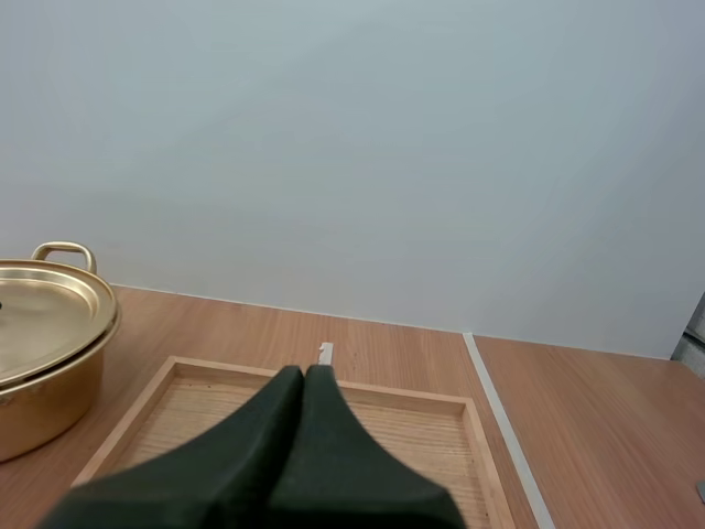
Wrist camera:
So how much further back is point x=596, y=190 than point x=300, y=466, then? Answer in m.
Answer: 0.382 m
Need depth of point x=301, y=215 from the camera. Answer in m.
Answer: 0.464 m
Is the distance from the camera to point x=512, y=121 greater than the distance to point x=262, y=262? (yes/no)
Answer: no
